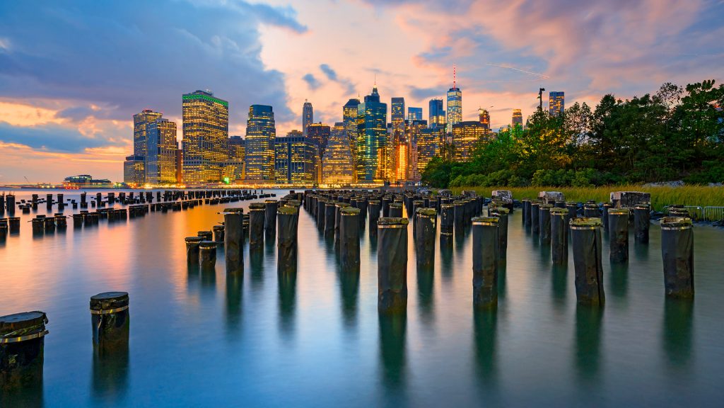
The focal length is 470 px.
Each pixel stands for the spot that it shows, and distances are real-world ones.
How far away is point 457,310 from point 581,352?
2828 millimetres

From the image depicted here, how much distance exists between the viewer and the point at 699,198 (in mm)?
27656

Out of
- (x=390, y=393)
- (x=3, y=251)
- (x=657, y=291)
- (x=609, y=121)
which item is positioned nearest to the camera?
(x=390, y=393)

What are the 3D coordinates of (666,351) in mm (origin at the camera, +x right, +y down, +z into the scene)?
(4531, 2195, 6988)

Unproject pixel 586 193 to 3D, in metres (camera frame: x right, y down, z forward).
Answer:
(18.34, -0.84, 38.34)

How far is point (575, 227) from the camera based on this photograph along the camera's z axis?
9094 millimetres

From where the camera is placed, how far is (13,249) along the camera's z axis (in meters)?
19.7

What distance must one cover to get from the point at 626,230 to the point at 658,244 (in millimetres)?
6310

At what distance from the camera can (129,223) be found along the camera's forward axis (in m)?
32.8

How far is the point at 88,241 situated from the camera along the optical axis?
73.4 ft

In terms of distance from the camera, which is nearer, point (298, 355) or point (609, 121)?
point (298, 355)

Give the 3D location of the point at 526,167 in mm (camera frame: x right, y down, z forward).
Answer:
(21395, -4739, 61094)

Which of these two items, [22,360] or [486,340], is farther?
[486,340]

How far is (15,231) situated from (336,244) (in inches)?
784

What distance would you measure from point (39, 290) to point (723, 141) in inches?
2235

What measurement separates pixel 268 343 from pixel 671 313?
758cm

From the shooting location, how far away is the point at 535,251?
57.0 ft

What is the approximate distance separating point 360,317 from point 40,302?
765 centimetres

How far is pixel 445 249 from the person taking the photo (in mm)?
18203

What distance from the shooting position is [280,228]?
43.4 feet

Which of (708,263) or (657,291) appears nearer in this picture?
(657,291)

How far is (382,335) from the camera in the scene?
793 cm

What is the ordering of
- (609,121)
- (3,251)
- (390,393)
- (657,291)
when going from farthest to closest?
(609,121) > (3,251) > (657,291) > (390,393)
